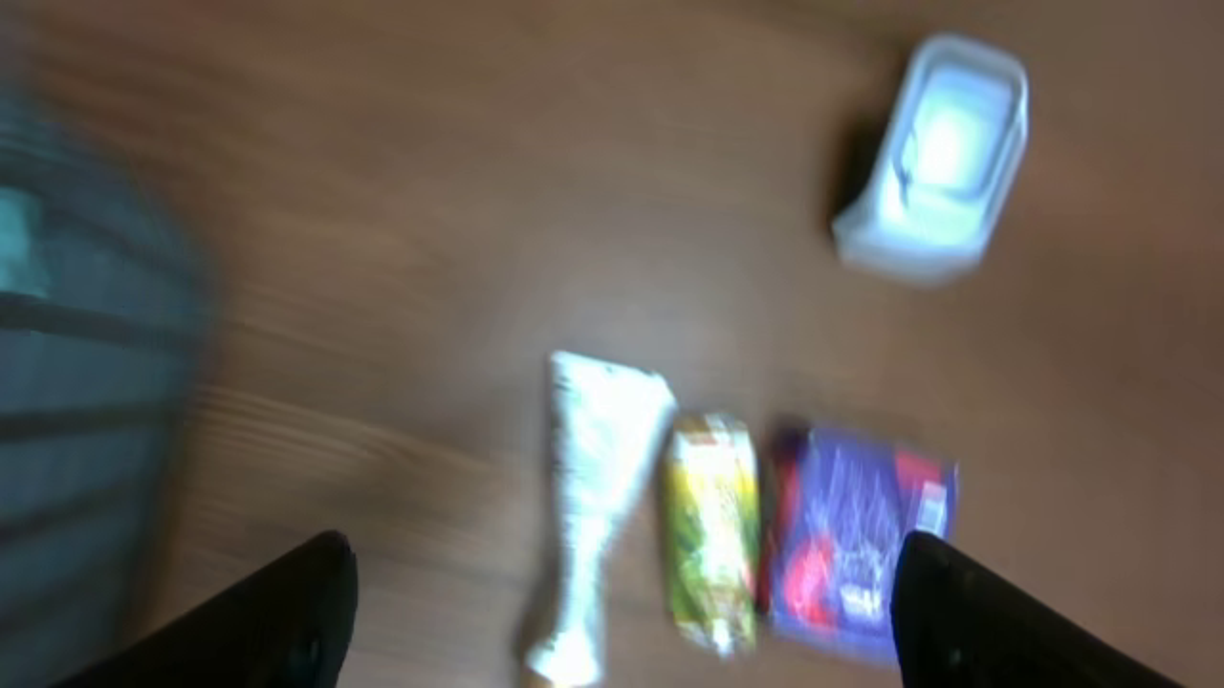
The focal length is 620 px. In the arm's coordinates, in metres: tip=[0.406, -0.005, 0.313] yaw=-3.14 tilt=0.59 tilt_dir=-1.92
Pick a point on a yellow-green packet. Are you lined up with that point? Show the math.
Yellow-green packet: at (712, 461)
Spot straight below the gripper: (500, 443)
Error right in the picture ≈ 0.128 m
Error up in the picture ≈ -0.009 m
Picture right, in the arm's axes = (cos(yaw), sin(yaw)) = (cos(-3.14), sin(-3.14)) = (-1.000, -0.002)
Picture up, in the arm's axes = (-sin(yaw), cos(yaw)) = (0.002, -1.000)
Move = error right × picture right + error up × picture up = 0.128 × (-1.000, -0.002) + (-0.009) × (0.002, -1.000) = (-0.128, 0.009) m
Goal = tip + move = (0.406, -0.005) + (-0.128, 0.009) = (0.278, 0.004) m
Distance to move = √((-0.128)² + 0.009²) = 0.128 m
Lined up (within 0.02 m)? 0.128 ≥ 0.02, so no
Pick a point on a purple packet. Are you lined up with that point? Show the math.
Purple packet: at (865, 494)
Spot straight below the gripper: (500, 443)
Error right in the picture ≈ 0.222 m
Error up in the picture ≈ -0.028 m
Picture right, in the arm's axes = (cos(yaw), sin(yaw)) = (cos(-3.14), sin(-3.14)) = (-1.000, -0.002)
Picture up, in the arm's axes = (-sin(yaw), cos(yaw)) = (0.002, -1.000)
Move = error right × picture right + error up × picture up = 0.222 × (-1.000, -0.002) + (-0.028) × (0.002, -1.000) = (-0.222, 0.028) m
Goal = tip + move = (0.406, -0.005) + (-0.222, 0.028) = (0.184, 0.023) m
Distance to move = √((-0.222)² + 0.028²) = 0.224 m
Lined up (within 0.02 m)? 0.224 ≥ 0.02, so no
